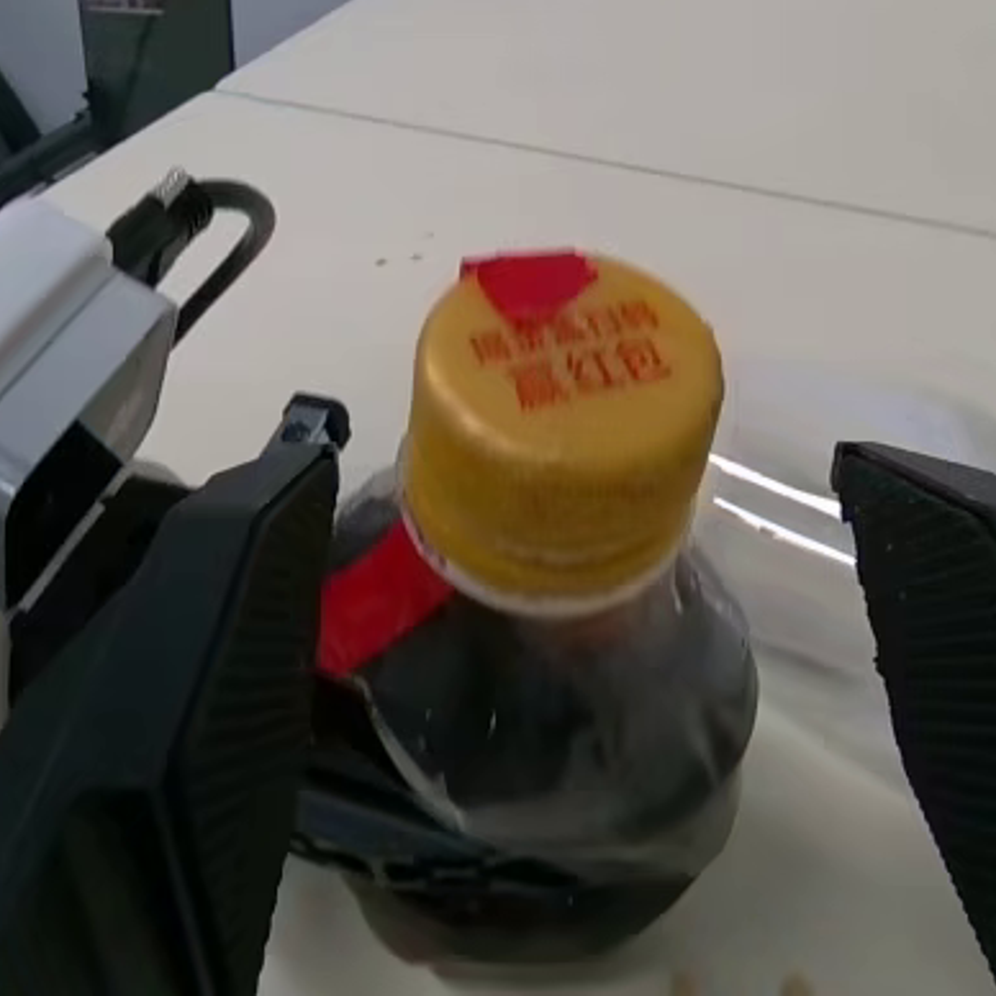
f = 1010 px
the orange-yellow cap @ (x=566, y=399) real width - 3 centimetres
